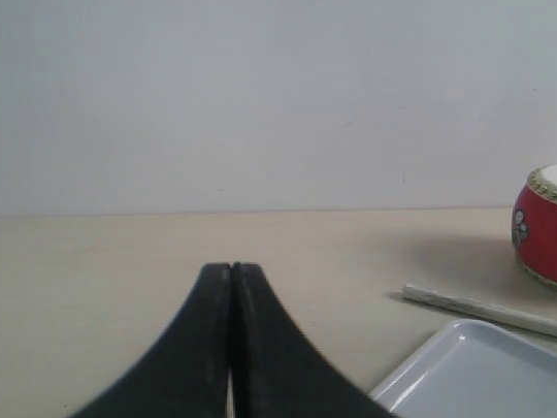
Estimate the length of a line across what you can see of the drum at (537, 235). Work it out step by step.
Physical span ≈ 11.2 cm
Edge pixels: (537, 169), (537, 277)
Span in the image = 277 - 169 = 108 px
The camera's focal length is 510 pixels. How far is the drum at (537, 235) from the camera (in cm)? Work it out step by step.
Depth = focal length * physical span / span in the image = 510 * 11.2 / 108 = 52.9 cm
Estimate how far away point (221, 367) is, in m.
0.076
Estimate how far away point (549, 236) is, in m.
0.506
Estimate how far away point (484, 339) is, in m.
0.449
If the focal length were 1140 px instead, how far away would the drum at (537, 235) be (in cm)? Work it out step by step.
Depth = focal length * physical span / span in the image = 1140 * 11.2 / 108 = 118.2 cm
